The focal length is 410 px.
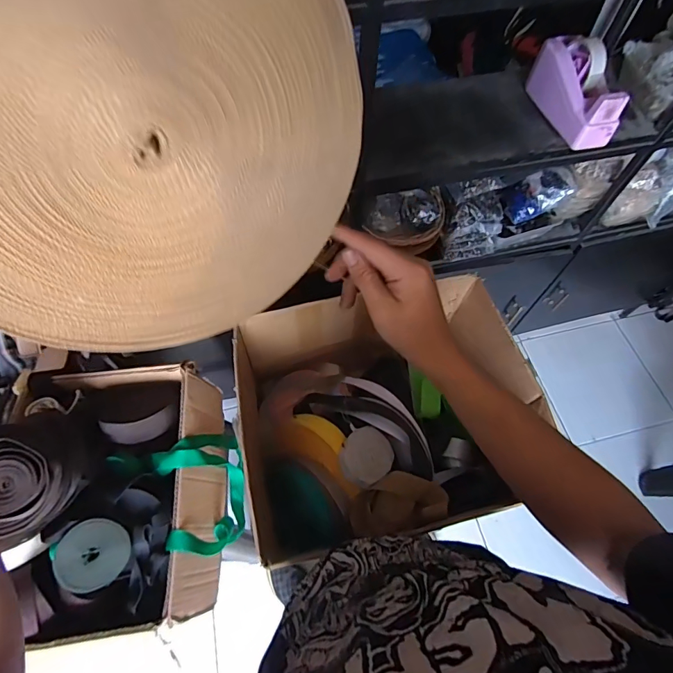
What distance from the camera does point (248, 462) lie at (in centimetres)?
57.5

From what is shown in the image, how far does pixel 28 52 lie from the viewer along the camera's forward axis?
0.501 ft

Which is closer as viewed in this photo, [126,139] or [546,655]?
[126,139]

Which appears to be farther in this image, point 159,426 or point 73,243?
point 159,426

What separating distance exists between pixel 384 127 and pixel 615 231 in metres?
0.70

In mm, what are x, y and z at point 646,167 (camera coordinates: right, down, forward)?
(675, -371, 869)

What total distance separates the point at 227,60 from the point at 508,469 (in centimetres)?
36.2

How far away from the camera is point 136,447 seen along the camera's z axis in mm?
699

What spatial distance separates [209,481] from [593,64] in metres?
0.94

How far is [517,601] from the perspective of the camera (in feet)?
0.87

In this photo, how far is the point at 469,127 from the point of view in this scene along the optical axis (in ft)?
2.35

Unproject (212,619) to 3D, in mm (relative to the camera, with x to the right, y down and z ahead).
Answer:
(-349, 789, 1220)

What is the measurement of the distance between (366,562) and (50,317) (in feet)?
1.18

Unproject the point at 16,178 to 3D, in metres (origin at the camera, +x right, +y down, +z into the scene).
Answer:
(-0.139, -0.069, 0.175)

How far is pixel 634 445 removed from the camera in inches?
58.18

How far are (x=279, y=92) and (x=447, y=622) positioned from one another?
0.32 m

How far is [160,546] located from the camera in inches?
24.26

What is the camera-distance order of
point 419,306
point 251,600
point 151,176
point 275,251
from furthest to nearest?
point 251,600 > point 419,306 > point 275,251 > point 151,176

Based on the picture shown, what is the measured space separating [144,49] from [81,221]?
0.08 metres

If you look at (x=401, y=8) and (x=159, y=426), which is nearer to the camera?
(x=401, y=8)

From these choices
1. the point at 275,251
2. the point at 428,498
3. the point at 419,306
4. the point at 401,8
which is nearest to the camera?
the point at 275,251

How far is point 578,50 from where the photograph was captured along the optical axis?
0.67 m

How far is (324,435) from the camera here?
2.365ft
